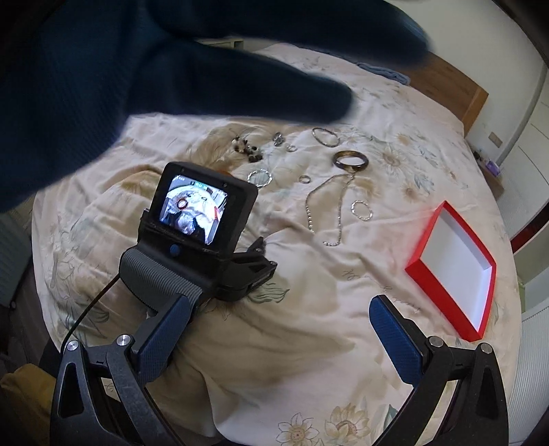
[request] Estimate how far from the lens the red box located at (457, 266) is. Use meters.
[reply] approximately 0.304m
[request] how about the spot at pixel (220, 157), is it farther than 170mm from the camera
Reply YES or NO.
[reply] YES
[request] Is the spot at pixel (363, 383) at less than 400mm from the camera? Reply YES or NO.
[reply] YES
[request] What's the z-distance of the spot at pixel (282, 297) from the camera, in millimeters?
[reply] approximately 228mm
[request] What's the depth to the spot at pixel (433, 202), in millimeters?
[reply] approximately 380mm
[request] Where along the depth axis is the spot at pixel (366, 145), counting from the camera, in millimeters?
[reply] approximately 443mm
